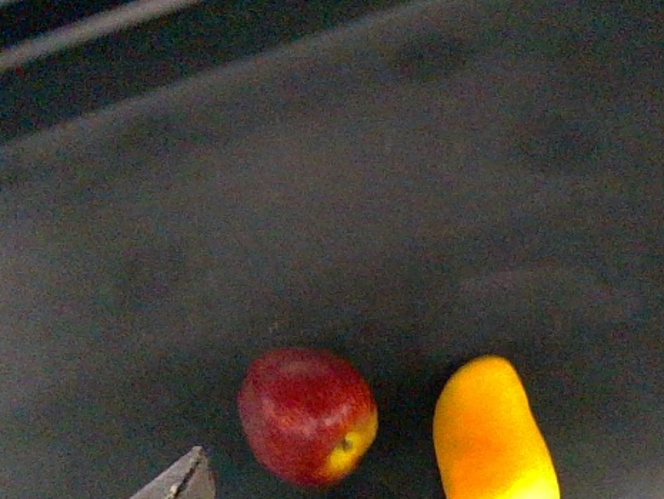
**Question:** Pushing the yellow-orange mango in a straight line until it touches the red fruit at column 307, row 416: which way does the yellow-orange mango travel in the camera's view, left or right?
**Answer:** left

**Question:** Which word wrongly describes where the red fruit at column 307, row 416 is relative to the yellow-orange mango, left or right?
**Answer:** right

